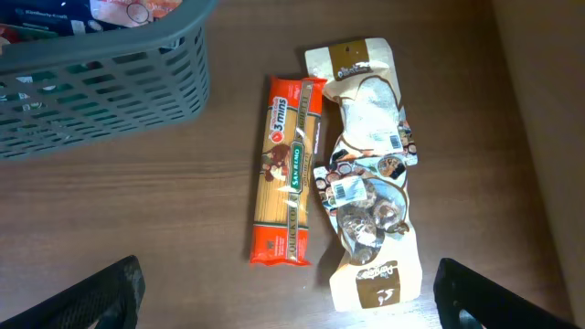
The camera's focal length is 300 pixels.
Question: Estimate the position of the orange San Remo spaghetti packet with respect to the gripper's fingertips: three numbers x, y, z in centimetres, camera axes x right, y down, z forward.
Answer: (0.2, -8.3, 36.4)

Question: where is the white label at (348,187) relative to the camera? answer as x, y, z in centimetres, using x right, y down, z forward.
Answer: (9.2, 3.7, 46.5)

